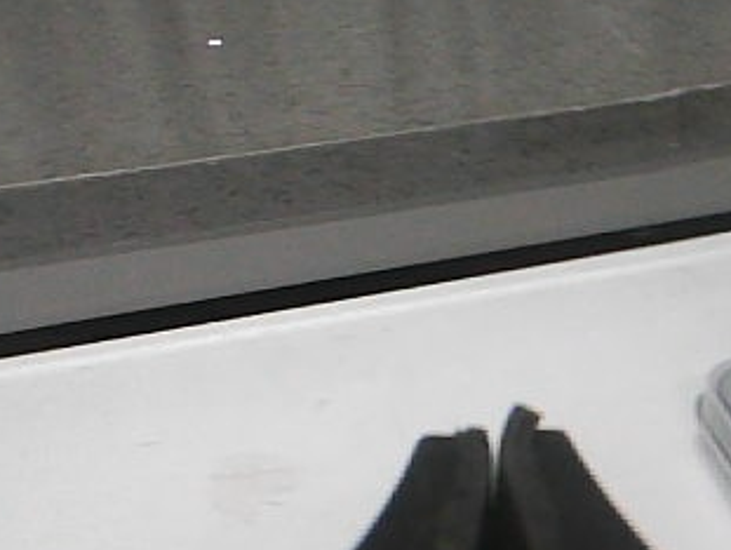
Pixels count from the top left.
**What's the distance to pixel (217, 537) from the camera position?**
Approximately 49.1 centimetres.

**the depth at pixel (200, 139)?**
Roughly 59.2 centimetres.

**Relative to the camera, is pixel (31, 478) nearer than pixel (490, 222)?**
Yes

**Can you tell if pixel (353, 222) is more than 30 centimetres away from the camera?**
Yes

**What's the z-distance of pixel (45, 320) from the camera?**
61.7 centimetres, roughly.

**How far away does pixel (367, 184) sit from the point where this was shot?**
It's 59.3 centimetres away.

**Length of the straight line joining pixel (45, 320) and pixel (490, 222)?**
roughly 23.7 centimetres

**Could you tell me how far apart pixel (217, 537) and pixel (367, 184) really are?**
The distance is about 19.5 centimetres.

